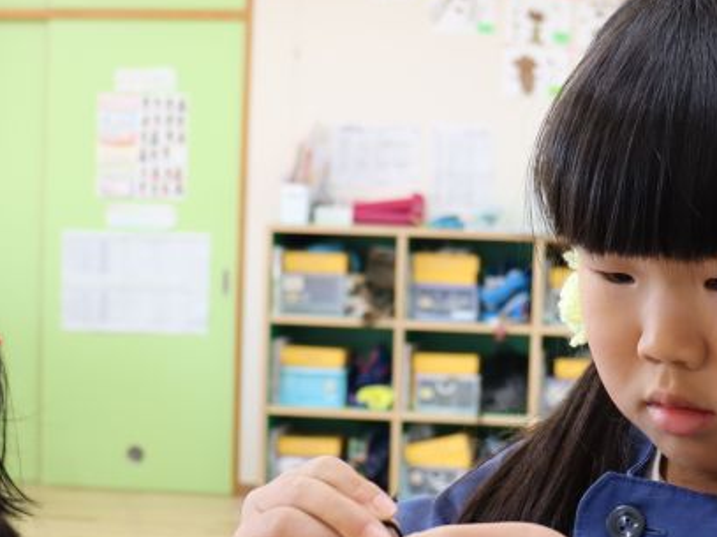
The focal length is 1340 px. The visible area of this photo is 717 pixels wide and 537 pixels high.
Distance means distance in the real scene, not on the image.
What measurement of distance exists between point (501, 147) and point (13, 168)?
1880mm

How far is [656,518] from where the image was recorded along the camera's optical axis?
76 cm

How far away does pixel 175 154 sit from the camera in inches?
204

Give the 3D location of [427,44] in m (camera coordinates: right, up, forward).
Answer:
(0.26, 0.82, 5.02)

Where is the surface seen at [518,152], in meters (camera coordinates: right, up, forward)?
(0.60, 0.43, 4.99)

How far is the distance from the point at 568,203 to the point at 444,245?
4.08 m

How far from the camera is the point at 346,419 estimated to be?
4877 millimetres

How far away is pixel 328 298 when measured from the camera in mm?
4680

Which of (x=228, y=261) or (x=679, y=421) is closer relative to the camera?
(x=679, y=421)

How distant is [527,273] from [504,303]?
0.13m

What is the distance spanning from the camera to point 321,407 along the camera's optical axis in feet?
15.3

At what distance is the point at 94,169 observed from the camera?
5232mm

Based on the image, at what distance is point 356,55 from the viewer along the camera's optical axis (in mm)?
5071

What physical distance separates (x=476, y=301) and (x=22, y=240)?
185 cm

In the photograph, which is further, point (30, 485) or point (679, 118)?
point (30, 485)

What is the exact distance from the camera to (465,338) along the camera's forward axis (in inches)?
198

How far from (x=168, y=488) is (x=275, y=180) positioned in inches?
49.1

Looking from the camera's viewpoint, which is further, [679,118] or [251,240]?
[251,240]

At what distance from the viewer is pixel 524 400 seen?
4.67 m

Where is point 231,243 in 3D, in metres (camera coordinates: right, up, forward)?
(-0.47, 0.09, 5.15)

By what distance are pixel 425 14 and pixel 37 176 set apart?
5.27 feet
